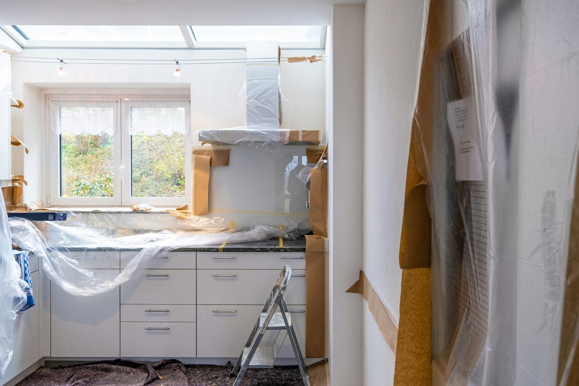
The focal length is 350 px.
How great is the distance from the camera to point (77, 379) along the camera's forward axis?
221 centimetres

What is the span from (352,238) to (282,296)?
57cm

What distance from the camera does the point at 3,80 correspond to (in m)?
2.54

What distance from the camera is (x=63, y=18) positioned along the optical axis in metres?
2.09

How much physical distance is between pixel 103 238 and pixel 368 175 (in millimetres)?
1996

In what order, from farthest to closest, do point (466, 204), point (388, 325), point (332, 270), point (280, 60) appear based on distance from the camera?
point (280, 60) → point (332, 270) → point (388, 325) → point (466, 204)

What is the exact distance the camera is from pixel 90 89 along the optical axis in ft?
10.3

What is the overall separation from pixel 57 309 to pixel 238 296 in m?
1.25

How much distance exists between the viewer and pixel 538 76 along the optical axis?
1.39 feet

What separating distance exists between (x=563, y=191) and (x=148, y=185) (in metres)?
3.26

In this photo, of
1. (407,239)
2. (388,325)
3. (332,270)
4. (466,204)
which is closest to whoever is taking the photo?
(466,204)

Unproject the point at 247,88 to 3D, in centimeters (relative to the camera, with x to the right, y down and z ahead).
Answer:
(-33, -81, 269)

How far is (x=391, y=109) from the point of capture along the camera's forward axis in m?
1.20

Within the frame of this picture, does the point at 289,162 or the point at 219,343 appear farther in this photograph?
the point at 289,162

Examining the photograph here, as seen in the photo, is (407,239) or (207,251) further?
(207,251)

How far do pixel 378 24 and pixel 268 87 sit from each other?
1314 mm

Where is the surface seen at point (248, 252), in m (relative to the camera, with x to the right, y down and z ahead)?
(-0.29, 0.41, 2.42)

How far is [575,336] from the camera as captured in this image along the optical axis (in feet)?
1.13

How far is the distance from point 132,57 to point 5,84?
93 cm

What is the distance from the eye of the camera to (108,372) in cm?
229

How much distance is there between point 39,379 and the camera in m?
2.24

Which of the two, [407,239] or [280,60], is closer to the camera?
[407,239]

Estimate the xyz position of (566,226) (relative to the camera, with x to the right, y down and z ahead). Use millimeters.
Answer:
(282, 34, 354)
